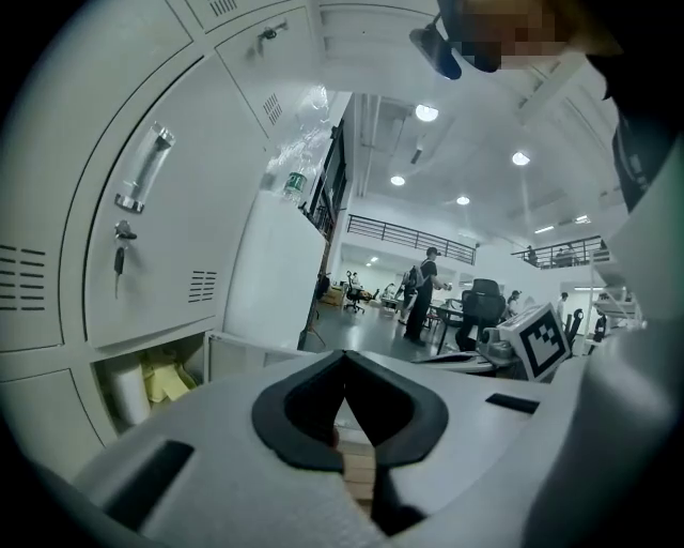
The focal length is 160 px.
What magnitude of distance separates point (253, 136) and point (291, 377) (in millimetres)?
447

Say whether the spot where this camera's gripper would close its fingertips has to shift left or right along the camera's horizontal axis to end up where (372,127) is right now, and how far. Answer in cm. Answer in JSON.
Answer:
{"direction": "right", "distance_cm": 80.7}

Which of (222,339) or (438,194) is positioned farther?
(438,194)

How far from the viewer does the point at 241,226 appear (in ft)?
1.109

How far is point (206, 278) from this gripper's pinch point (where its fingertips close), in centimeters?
32.2

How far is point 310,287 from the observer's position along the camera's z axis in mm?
807

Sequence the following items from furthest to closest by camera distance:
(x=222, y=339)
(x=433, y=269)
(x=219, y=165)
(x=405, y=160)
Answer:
1. (x=405, y=160)
2. (x=433, y=269)
3. (x=222, y=339)
4. (x=219, y=165)

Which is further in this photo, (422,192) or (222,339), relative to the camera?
(422,192)

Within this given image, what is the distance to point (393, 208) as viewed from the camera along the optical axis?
5.757 m

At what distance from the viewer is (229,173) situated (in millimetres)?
251

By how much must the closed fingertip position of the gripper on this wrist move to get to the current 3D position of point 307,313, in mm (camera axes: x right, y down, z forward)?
(-199, 167, 755)

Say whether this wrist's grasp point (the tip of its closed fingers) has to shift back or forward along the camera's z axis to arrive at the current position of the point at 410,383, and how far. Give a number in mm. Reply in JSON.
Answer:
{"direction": "back", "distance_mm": 50}

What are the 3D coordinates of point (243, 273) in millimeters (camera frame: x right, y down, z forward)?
(-248, 1, 369)

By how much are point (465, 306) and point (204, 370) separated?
225.4 centimetres

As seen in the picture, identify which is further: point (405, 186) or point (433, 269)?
point (405, 186)

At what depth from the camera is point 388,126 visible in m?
3.306

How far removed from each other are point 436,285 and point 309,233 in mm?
2907

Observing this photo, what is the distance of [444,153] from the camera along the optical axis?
3518 millimetres

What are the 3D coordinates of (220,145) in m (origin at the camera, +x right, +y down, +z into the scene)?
(-0.218, -0.231, 0.202)

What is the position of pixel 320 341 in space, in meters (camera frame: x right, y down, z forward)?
(-0.284, 0.903, 2.010)

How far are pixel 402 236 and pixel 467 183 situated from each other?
2.915 metres

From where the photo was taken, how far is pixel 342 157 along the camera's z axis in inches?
170.67

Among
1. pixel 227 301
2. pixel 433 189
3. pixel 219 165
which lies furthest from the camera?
pixel 433 189

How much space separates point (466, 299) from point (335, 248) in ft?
13.435

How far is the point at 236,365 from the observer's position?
0.306 metres

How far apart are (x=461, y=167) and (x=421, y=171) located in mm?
1263

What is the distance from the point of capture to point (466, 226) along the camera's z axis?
532.8 centimetres
